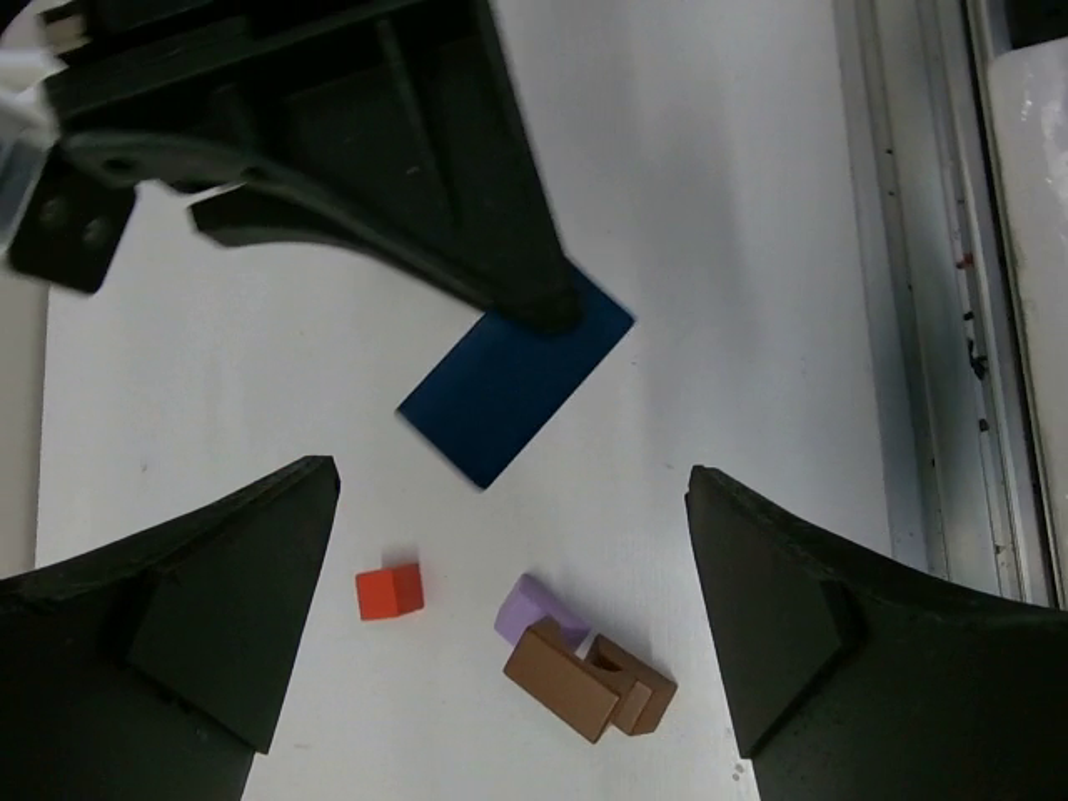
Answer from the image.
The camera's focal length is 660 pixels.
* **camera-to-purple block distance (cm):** 37.1
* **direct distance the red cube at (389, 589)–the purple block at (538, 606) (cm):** 9.6
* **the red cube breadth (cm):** 3.9
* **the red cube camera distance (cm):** 40.3
